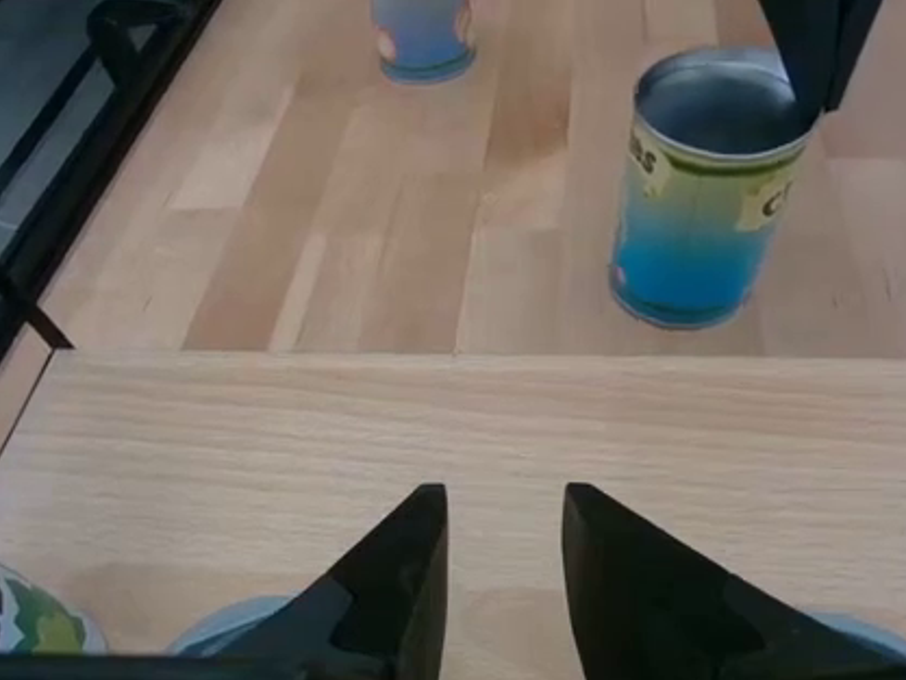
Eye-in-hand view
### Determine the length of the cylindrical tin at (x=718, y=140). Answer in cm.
11.5 cm

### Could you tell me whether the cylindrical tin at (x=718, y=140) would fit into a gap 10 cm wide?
Yes

